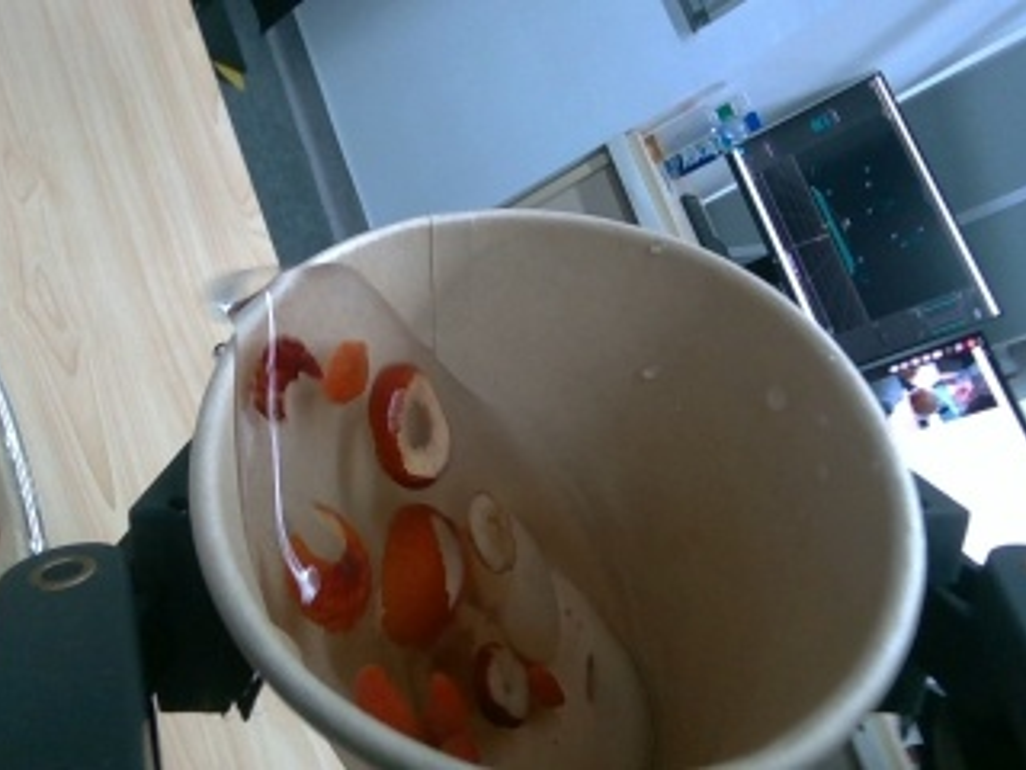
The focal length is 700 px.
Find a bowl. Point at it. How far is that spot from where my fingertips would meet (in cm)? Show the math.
Where the fingertips would meet: pixel (508, 425), depth ≈ 11.2 cm
Bowl: pixel (674, 409), depth ≈ 10.5 cm
Ahead = object depth − fingertip depth = 10.5 − 11.2 = -0.7 cm
Right of the fingertips ≈ 2.4 cm
Down from the fingertips ≈ -0.3 cm
Total distance = √(ahead² + right² + down²) = √((-0.7)² + 2.4² + (-0.3)²) = 2.5 cm
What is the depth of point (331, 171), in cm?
175.6
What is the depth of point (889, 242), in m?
1.56
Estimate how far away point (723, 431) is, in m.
0.10
